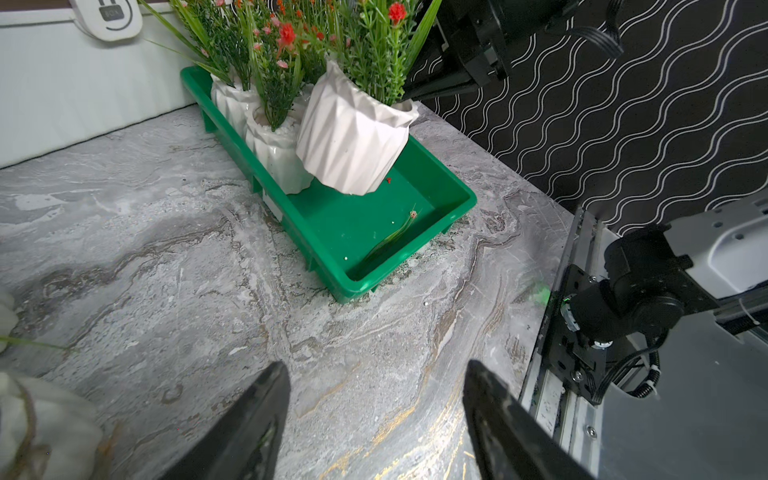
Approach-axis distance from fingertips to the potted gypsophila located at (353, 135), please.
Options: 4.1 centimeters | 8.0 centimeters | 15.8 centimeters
15.8 centimeters
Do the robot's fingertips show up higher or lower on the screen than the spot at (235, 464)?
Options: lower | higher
higher
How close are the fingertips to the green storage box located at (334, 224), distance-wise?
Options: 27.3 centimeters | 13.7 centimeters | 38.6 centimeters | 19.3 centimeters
27.3 centimeters
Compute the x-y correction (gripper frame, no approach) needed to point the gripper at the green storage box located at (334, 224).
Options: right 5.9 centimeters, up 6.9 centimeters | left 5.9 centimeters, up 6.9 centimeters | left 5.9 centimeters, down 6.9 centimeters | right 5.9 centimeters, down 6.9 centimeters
left 5.9 centimeters, down 6.9 centimeters
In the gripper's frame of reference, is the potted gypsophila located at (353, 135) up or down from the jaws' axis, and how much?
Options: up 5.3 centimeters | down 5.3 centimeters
up 5.3 centimeters
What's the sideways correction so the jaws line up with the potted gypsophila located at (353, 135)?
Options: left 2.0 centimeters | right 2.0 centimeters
left 2.0 centimeters
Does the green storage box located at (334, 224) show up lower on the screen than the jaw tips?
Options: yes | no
no
